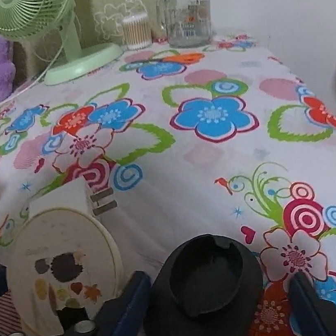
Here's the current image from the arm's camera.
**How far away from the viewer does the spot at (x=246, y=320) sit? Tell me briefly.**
9.7 cm from the camera.

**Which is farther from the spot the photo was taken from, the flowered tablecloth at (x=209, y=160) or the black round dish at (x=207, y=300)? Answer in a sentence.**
The flowered tablecloth is farther.

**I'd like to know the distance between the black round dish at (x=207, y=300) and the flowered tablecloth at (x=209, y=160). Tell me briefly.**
Around 10.7 cm, point to point.

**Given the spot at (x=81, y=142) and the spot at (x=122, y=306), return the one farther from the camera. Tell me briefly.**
Looks like the spot at (x=81, y=142).

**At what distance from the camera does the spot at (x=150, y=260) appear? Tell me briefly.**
Roughly 13.6 cm.

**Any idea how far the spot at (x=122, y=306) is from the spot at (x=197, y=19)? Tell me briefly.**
44.8 cm or so.

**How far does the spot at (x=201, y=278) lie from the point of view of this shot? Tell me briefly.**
About 11.5 cm from the camera.

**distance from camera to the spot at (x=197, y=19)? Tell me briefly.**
39.6 cm, roughly.

